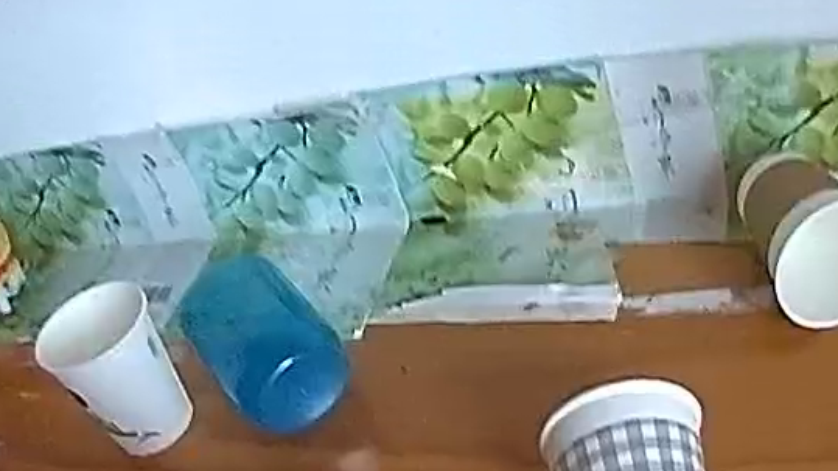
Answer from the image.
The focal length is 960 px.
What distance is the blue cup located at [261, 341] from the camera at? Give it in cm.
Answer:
About 51.6 centimetres.
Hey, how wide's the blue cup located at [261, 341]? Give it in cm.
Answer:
About 6.7 centimetres.
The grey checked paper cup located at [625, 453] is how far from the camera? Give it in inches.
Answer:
About 14.7 inches.
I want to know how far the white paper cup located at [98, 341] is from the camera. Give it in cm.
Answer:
About 54.0 centimetres.
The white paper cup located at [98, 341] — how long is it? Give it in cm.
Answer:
About 10.3 centimetres.
